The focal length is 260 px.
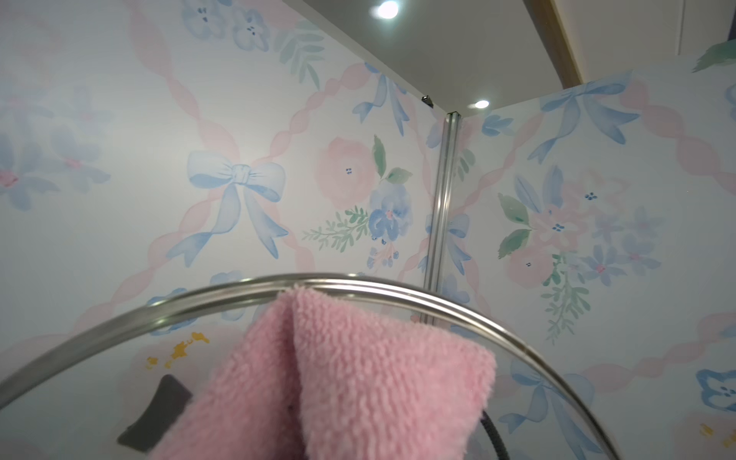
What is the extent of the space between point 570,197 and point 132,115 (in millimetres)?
755

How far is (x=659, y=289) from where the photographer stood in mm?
433

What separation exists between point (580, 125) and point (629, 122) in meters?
0.071

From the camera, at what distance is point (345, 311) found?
7.0 centimetres

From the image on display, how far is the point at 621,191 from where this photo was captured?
477 mm

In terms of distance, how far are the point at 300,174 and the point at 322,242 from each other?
13.3 cm

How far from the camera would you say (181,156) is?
1.178 ft

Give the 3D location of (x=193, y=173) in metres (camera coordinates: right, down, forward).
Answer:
(-0.243, -0.082, 0.370)

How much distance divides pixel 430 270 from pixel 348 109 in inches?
18.19

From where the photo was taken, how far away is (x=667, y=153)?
0.437 meters

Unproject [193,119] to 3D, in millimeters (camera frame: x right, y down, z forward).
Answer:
(-240, -153, 366)

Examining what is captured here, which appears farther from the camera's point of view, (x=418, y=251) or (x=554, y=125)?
(x=418, y=251)

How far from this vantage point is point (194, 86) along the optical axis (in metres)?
0.364

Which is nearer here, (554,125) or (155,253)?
(155,253)

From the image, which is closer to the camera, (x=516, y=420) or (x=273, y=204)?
(x=273, y=204)

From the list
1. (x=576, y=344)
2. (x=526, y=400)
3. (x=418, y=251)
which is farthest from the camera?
(x=418, y=251)

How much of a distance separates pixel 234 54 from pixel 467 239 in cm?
62.9

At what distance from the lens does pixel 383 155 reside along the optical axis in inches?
24.36

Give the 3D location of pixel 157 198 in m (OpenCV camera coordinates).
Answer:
(-0.275, -0.045, 0.344)

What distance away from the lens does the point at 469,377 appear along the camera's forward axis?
6.4cm

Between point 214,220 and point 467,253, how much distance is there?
1.952 ft

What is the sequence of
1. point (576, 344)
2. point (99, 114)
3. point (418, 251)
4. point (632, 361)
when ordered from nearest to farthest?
point (99, 114)
point (632, 361)
point (576, 344)
point (418, 251)

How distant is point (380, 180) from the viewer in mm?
618
